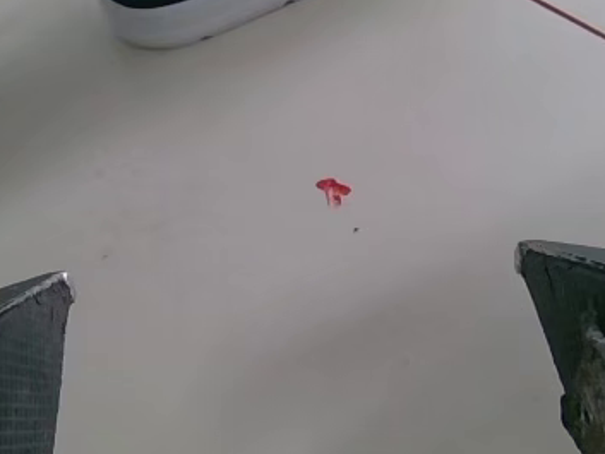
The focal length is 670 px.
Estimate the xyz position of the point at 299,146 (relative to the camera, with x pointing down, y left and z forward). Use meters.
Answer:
(-0.030, 0.002, 0.250)

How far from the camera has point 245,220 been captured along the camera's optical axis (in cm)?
23.2

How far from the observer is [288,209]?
9.12 inches

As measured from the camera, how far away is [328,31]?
28.7cm

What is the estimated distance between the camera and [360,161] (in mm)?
240

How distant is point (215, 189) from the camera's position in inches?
9.58

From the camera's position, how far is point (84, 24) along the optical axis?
1.054 feet

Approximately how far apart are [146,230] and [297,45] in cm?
10.7

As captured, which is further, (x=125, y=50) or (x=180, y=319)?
(x=125, y=50)

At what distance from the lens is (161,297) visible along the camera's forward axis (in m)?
0.22

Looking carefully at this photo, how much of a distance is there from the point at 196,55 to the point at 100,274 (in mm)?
115

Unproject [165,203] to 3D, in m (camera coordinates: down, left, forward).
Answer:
(-0.009, 0.051, 0.243)

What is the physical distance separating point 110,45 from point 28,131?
59mm

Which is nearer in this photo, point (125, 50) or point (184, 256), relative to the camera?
point (184, 256)

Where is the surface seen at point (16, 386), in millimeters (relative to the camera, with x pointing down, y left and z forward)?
(19, 34, 77)

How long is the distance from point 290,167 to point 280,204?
17mm

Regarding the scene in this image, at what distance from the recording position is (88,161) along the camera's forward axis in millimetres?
262

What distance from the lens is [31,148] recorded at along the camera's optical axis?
272 millimetres

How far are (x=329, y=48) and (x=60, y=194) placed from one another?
125 millimetres

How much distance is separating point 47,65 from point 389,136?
0.17m
